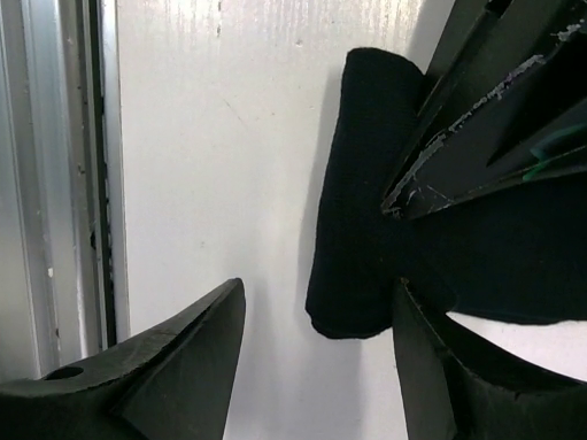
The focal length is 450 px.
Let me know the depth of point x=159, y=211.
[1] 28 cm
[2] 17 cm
2
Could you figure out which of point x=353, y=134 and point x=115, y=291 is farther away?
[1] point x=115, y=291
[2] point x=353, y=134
1
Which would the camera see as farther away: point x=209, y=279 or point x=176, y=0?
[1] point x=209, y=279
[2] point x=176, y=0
1
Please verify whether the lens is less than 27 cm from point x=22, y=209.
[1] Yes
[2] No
1
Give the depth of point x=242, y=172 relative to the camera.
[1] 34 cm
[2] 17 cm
2
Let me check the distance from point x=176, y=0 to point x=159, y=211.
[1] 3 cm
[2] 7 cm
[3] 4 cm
2
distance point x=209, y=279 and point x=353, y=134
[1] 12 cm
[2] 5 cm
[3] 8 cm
3
